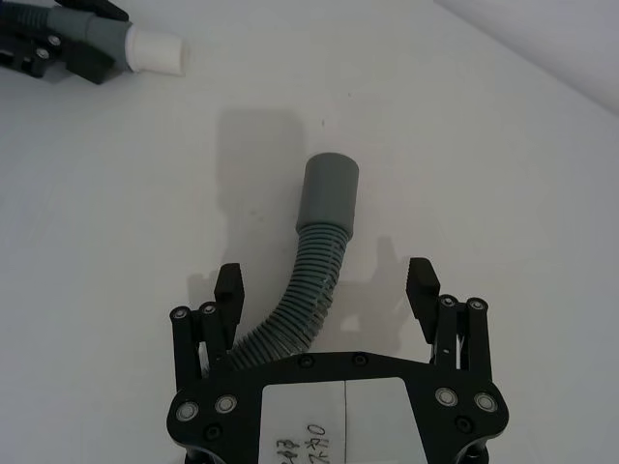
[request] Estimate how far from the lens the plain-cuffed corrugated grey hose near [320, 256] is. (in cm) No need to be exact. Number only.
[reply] 16
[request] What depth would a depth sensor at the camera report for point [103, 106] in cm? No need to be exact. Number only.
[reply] 19
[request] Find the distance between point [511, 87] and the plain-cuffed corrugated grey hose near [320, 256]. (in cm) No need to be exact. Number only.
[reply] 17
